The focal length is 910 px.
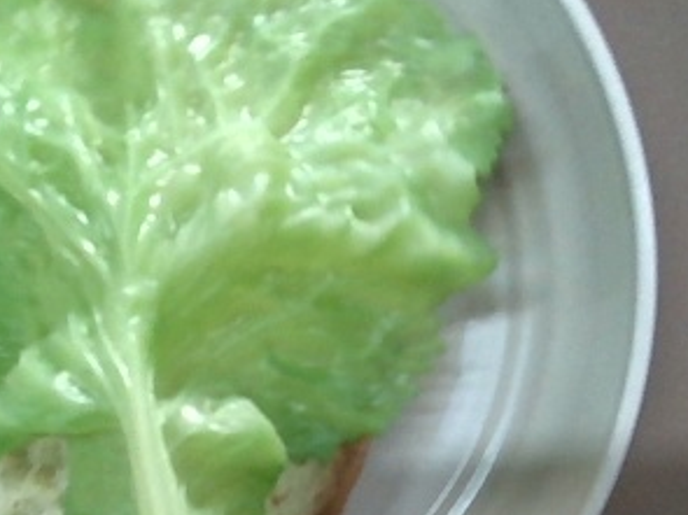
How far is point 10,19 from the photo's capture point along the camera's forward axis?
15.3cm

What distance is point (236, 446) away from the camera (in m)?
0.145

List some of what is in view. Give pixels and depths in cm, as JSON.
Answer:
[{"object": "ruffled green lettuce leaf", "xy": [183, 245], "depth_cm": 14.6}]

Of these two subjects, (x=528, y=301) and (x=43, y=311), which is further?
(x=528, y=301)

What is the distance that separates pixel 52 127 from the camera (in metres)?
0.145

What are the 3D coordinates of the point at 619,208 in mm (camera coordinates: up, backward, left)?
(8, -169, -49)

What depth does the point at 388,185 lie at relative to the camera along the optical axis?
0.517 ft

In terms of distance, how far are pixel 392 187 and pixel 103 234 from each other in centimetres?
4.9

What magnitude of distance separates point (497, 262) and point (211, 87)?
68mm

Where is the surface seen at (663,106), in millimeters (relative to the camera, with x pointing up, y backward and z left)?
(30, -195, -64)

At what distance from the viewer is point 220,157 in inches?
5.92

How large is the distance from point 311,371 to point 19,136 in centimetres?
6.2

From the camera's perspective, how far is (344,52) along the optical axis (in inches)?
6.50

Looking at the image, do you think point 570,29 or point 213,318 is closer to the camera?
point 213,318

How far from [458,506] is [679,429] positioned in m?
0.049

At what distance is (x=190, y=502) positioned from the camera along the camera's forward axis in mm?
140

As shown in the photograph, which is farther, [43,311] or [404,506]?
[404,506]

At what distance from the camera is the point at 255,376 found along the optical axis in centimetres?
15.2
